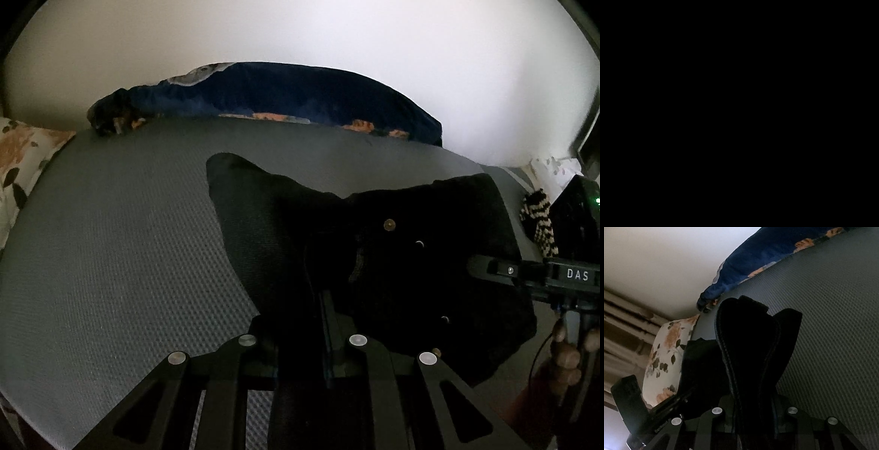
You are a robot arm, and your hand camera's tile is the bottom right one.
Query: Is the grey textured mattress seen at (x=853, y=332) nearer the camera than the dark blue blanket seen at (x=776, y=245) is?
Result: yes
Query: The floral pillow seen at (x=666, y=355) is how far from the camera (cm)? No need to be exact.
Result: 74 centimeters
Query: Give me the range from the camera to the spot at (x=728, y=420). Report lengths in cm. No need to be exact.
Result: 7 centimeters
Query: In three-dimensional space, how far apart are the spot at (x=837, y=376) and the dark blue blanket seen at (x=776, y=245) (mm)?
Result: 356 millimeters
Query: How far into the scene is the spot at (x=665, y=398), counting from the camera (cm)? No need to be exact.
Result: 62 centimeters
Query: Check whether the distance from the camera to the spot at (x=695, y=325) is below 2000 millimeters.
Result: yes
